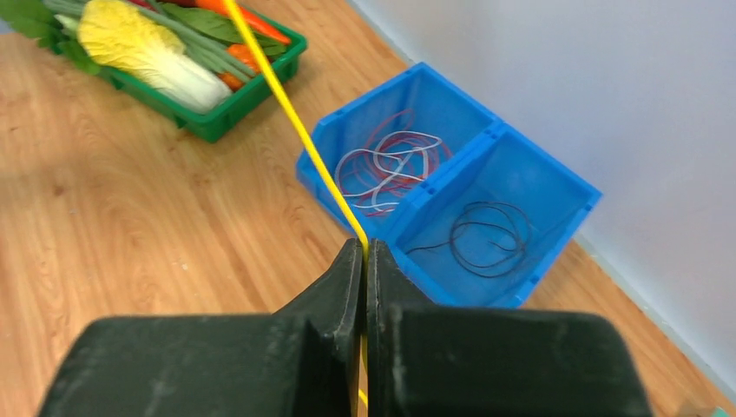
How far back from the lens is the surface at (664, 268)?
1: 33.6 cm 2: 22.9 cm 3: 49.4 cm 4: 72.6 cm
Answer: 3
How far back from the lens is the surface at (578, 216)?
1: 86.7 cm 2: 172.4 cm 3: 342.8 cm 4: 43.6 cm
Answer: 4
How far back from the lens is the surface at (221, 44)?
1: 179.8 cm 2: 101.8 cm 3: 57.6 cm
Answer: 3
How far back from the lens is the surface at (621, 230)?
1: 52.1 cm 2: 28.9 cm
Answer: 1
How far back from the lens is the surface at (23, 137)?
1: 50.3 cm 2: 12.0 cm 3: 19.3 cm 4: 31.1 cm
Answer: 1
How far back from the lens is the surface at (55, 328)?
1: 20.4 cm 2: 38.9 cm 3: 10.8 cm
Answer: 2
